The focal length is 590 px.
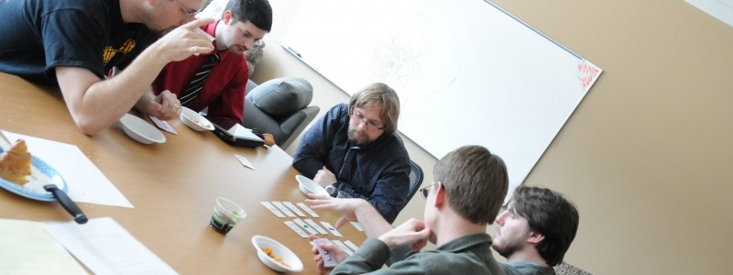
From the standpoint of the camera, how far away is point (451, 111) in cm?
417

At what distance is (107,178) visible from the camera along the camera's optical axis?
4.45ft

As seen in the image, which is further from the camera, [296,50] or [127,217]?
[296,50]

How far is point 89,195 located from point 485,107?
3194 millimetres

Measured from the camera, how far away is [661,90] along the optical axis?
370 centimetres

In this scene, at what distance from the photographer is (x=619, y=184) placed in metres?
3.78

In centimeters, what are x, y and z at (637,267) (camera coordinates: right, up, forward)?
(171, -82, 374)

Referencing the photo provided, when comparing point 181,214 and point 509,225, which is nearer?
point 181,214

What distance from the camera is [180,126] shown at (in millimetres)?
2195

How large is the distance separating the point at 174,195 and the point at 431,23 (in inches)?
120

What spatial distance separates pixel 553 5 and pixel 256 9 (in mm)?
2255

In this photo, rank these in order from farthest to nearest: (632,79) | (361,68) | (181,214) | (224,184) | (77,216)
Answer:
(361,68) > (632,79) > (224,184) > (181,214) > (77,216)

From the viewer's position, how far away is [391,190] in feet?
9.09

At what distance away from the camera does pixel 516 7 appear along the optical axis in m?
4.02

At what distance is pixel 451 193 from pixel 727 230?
295 cm

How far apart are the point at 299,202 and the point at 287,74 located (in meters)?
2.59

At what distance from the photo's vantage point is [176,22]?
182 cm

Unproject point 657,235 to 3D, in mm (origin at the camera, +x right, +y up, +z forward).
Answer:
(1817, -609, 3699)

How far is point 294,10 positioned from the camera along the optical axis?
466cm

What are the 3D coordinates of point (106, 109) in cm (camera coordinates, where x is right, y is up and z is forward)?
(-68, 7, 156)

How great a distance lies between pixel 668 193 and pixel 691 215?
18 centimetres

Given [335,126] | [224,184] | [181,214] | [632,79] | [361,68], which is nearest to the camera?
[181,214]

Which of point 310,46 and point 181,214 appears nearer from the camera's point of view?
point 181,214
